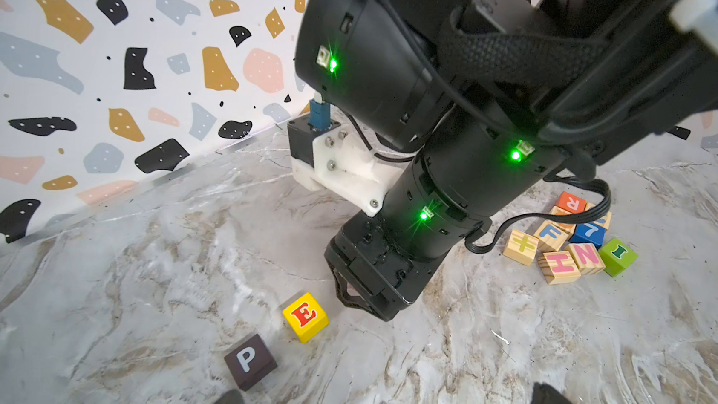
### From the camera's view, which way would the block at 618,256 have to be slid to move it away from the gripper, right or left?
right

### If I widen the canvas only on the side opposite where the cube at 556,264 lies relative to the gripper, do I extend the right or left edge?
left

